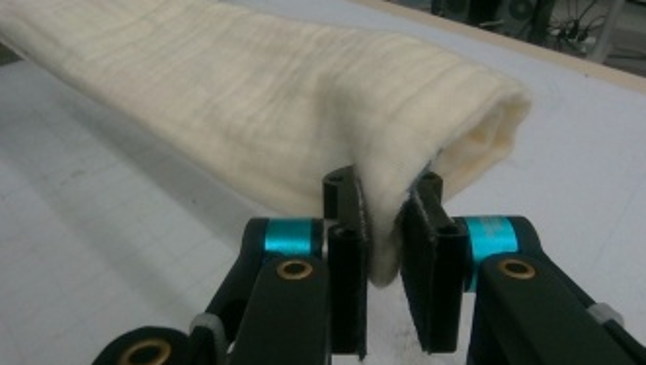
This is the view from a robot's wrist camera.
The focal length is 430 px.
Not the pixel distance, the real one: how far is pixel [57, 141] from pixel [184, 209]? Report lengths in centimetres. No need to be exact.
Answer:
Roughly 13 centimetres
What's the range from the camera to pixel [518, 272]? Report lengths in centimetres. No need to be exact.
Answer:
Roughly 7 centimetres
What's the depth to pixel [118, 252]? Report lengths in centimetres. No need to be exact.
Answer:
Roughly 22 centimetres
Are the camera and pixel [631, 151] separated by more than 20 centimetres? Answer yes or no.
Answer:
Yes
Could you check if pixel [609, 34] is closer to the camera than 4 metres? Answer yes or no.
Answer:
Yes
